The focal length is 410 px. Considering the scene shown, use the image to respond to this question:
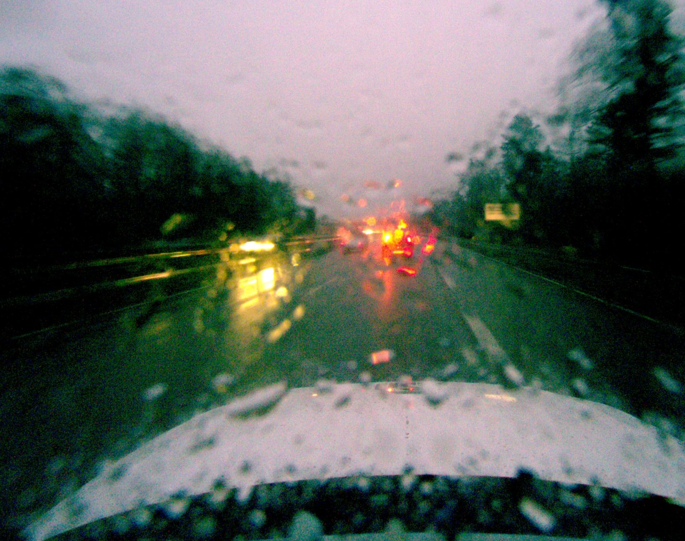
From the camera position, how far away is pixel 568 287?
10635mm

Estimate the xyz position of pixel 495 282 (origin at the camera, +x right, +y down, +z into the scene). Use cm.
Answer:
(1610, 132, 4113)

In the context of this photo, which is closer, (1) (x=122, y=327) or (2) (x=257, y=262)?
(1) (x=122, y=327)

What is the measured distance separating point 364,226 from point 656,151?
21788 mm

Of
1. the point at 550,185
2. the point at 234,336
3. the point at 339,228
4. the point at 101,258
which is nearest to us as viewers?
the point at 234,336

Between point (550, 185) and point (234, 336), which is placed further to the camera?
point (550, 185)

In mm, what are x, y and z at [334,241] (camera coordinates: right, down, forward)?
(-427, -1990, 28625)

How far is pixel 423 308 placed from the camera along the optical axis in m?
7.95

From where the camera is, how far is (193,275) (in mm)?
15133

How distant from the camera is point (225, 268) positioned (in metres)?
17.2

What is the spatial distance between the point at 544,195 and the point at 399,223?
27215 mm

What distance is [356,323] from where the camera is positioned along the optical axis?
691cm

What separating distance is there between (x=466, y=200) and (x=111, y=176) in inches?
1244

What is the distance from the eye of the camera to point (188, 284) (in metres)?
13.3

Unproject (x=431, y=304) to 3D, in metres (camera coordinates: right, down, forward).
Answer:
(1.80, 0.67, 8.04)

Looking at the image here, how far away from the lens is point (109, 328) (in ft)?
25.0

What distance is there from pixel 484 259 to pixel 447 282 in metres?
32.6

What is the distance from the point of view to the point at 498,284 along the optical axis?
4103 cm

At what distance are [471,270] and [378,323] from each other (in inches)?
1471

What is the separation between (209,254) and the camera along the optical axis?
16.0 m

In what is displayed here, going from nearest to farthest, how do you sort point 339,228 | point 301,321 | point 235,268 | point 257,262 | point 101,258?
point 301,321
point 101,258
point 235,268
point 257,262
point 339,228

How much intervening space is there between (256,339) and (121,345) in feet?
5.57

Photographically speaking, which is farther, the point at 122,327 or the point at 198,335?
the point at 122,327
